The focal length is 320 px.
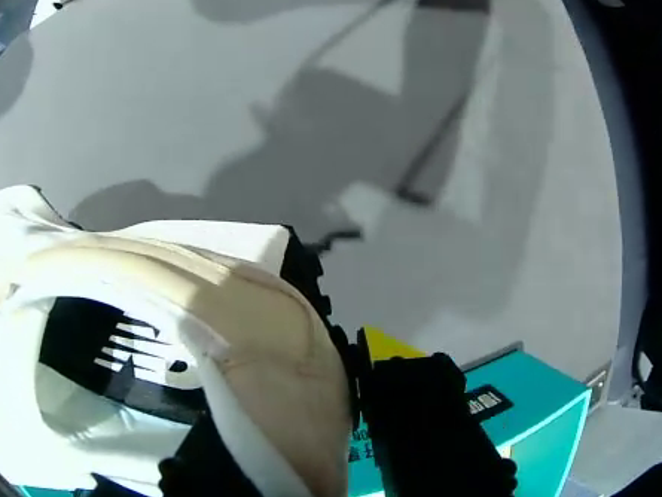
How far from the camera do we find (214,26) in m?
0.276

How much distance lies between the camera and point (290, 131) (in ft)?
0.988

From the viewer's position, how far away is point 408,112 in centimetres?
31.2

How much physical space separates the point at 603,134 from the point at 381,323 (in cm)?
47.8

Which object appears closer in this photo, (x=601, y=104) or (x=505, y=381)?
(x=505, y=381)

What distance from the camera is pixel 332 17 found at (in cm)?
29.0

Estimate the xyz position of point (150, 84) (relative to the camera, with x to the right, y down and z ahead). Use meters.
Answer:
(-0.207, -0.176, 0.276)

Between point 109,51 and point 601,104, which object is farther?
point 601,104

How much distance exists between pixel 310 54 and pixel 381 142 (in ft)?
0.413

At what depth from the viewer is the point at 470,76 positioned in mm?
316

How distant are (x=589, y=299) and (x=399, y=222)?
0.365 meters

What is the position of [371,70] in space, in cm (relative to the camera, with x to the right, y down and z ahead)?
(4.2, -19.3, 30.3)

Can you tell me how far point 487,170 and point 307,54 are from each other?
0.808 ft

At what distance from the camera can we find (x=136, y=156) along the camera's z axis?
0.284 m

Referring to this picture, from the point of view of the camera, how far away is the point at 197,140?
0.955 feet

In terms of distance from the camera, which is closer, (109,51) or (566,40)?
(109,51)

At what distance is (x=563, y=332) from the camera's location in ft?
1.223

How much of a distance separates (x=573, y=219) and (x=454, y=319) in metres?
0.238

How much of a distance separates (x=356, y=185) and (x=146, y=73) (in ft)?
0.904

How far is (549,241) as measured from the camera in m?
0.352

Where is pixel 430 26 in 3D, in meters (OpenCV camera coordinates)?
(0.121, -0.272, 0.303)
